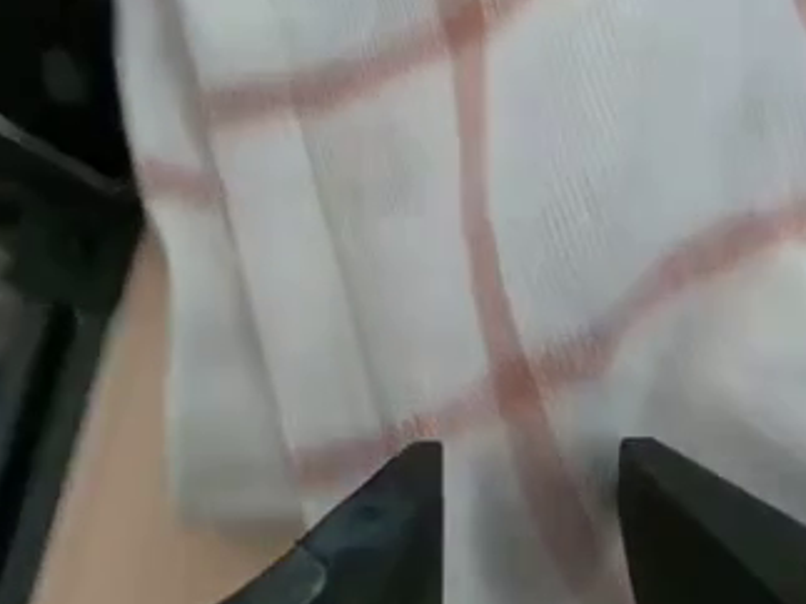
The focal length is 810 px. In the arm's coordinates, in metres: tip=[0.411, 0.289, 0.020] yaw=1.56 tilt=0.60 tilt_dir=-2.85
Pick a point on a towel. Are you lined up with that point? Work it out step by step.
Towel: pixel (754, 180)
Where the gripper would land, going straight down: (534, 477)
Gap right in the image ≈ 0.031 m
Gap up in the image ≈ 0.039 m
Image right, in the arm's axes = (cos(yaw), sin(yaw)) = (cos(1.56), sin(1.56)) = (0.011, 1.000)
Image up, in the arm's axes = (-sin(yaw), cos(yaw)) = (-1.000, 0.011)
Move = gap right * image right + gap up * image up = 0.031 * (0.011, 1.000) + 0.039 * (-1.000, 0.011) = (-0.039, 0.031) m
Target = tip + move = (0.411, 0.289) + (-0.039, 0.031) = (0.372, 0.320) m
Length of the move = sqrt((-0.039)^2 + 0.031^2) = 0.050 m
Lined up (within 0.02 m)? 0.050 >= 0.02, so no
